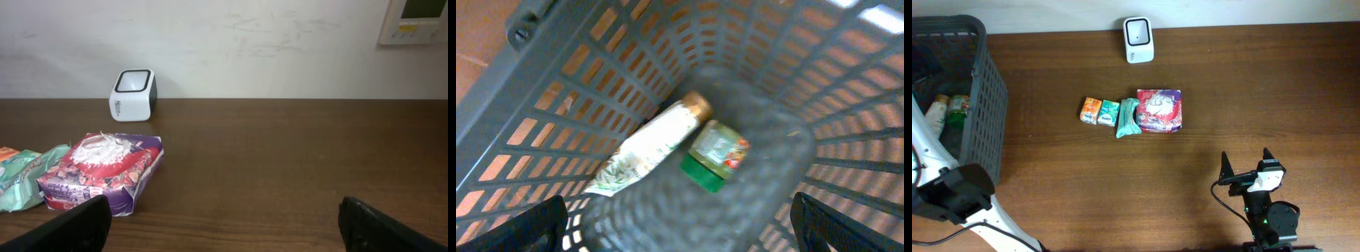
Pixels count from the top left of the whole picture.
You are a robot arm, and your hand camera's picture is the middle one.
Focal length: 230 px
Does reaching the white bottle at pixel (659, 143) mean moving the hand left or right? Left
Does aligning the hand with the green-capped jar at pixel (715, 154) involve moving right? Yes
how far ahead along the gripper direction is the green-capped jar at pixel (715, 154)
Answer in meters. 0.175 meters
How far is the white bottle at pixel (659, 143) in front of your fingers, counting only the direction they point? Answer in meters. 0.214 meters
